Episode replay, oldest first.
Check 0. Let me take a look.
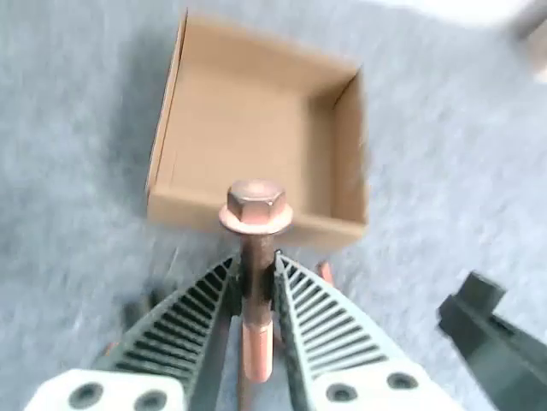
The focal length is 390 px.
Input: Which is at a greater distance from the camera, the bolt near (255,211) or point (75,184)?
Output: Point (75,184), I'd say.
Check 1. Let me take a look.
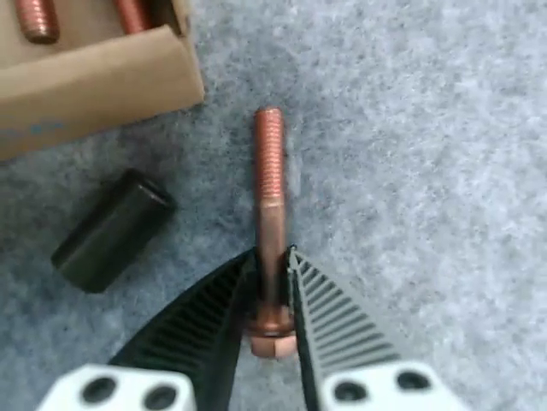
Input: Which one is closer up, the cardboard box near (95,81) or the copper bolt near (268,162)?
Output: The cardboard box is in front.
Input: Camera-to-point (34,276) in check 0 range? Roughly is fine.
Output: Maybe 25 cm.
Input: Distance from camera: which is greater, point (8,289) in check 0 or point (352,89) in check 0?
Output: Point (352,89) in check 0 is more distant.
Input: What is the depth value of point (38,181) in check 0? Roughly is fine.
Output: About 27 cm.
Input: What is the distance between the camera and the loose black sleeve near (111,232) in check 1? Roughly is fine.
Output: Estimated at 11 cm.
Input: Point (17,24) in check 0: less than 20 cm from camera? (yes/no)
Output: no
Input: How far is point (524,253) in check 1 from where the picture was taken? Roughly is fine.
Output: Point (524,253) in check 1 sits about 13 cm away.
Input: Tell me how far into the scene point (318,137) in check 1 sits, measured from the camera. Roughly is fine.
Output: It's 12 cm away.
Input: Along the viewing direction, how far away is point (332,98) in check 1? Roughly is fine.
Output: Close to 12 cm.
